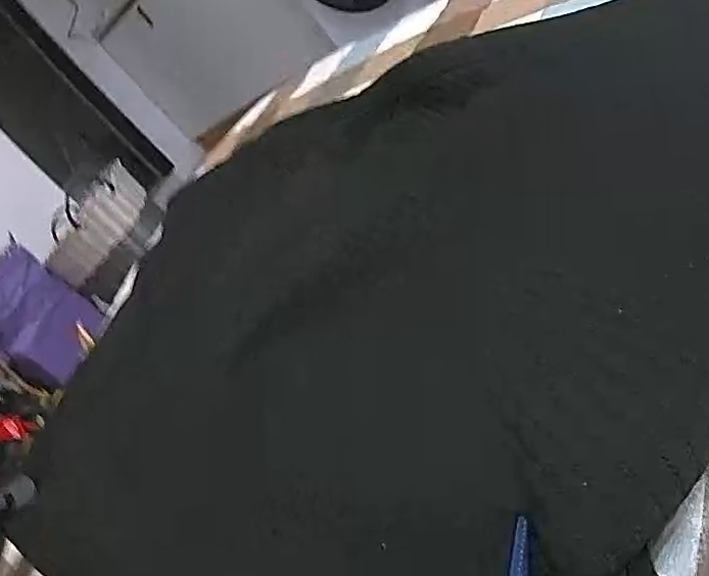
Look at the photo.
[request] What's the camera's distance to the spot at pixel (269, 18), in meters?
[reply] Looks like 2.491 meters.
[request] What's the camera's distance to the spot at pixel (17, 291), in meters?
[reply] Looks like 1.665 meters.
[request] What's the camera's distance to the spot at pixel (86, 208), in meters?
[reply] Looks like 1.682 meters.
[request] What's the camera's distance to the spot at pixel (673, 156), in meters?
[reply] Looks like 0.191 meters.
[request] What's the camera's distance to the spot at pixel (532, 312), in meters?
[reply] Looks like 0.182 meters.
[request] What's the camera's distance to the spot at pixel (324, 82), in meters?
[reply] Looks like 0.642 meters.
